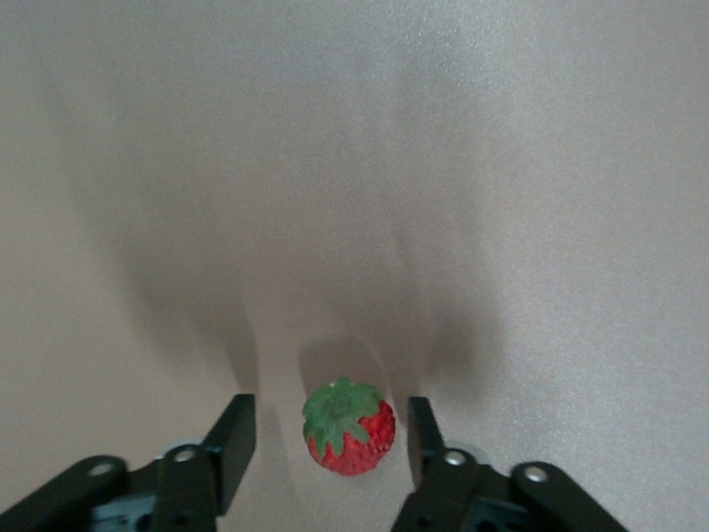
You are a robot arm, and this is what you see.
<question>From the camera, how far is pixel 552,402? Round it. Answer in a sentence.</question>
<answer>In camera coordinates, pixel 552,402 has a depth of 0.15 metres.</answer>
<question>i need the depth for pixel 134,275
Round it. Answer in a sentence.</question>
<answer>Pixel 134,275 appears at a camera distance of 0.17 metres.</answer>
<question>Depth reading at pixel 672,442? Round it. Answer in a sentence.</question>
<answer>In camera coordinates, pixel 672,442 has a depth of 0.14 metres.</answer>
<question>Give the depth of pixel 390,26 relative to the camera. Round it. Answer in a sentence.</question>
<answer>The camera is separated from pixel 390,26 by 0.15 metres.</answer>
